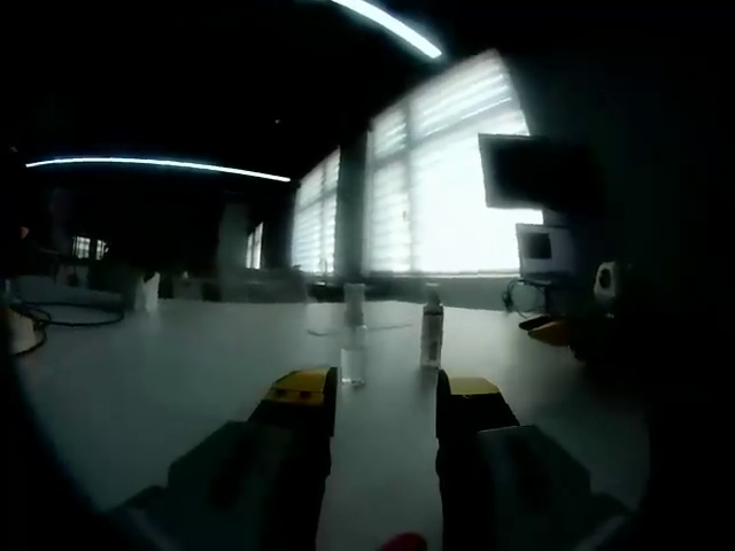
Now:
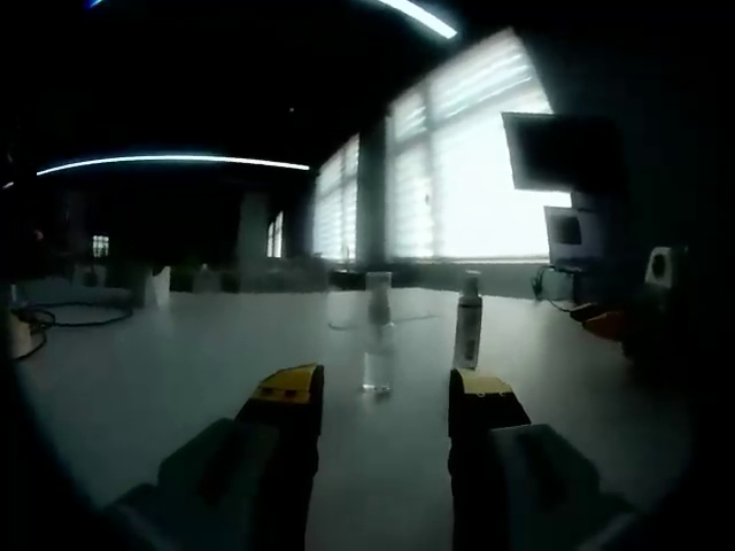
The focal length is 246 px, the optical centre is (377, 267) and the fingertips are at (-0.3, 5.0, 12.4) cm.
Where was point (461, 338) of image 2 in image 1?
[425, 341]
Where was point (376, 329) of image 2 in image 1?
[351, 332]
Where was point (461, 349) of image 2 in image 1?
[425, 351]
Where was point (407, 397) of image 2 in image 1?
[381, 398]
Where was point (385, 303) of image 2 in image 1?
[359, 309]
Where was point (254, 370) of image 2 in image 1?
[244, 375]
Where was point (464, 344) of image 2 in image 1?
[428, 347]
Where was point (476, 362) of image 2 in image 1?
[438, 362]
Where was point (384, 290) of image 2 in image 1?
[358, 298]
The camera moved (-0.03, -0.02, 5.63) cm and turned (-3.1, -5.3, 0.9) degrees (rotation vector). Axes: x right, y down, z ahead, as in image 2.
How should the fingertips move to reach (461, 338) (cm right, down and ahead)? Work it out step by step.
In image 1: (425, 341)
Lens distortion: too large to triangulate
Depth ~ 27.7 cm
Right of the camera ~ 10.2 cm
Down from the camera ~ 8.6 cm
From the fingertips = (right, down, depth) - fingertips = (10.2, 8.6, 27.7) - (-0.3, 5.0, 12.4) = (10.5, 3.6, 15.3) cm
Would closing now pinch that exact spot? no
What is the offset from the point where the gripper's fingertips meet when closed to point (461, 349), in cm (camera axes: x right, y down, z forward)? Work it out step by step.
In image 1: (425, 351)
Lens distortion: too large to triangulate
Depth ~ 27.7 cm
Right of the camera ~ 10.3 cm
Down from the camera ~ 10.1 cm
From the fingertips = (right, down, depth) - fingertips = (10.3, 10.1, 27.7) - (-0.3, 5.0, 12.4) = (10.6, 5.1, 15.3) cm
Would closing now pinch that exact spot? no
